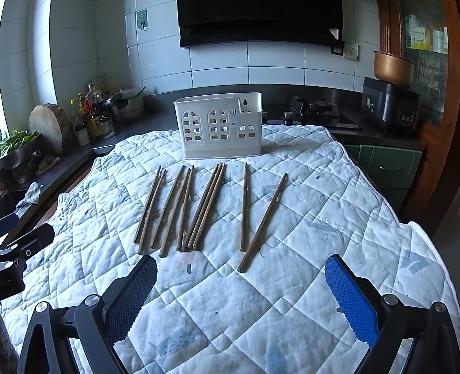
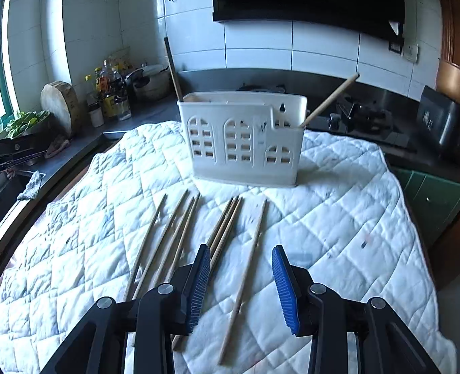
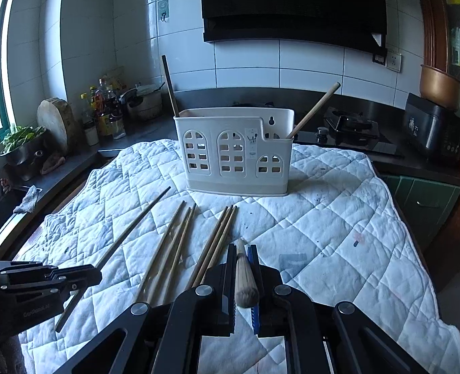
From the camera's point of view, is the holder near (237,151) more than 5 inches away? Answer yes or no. yes
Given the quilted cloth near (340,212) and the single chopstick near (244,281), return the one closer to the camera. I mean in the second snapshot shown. the single chopstick
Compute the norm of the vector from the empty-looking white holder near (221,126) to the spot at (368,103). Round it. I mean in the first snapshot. 32 inches
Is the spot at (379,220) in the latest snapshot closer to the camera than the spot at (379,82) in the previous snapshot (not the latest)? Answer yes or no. yes
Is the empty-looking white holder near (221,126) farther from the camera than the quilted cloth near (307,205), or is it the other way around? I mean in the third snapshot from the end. the empty-looking white holder
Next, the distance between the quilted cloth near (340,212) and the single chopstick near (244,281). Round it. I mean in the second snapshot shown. 7 inches
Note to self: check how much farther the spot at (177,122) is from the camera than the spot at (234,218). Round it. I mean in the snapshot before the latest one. 12 inches
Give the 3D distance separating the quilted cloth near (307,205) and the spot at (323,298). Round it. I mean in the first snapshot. 6 inches
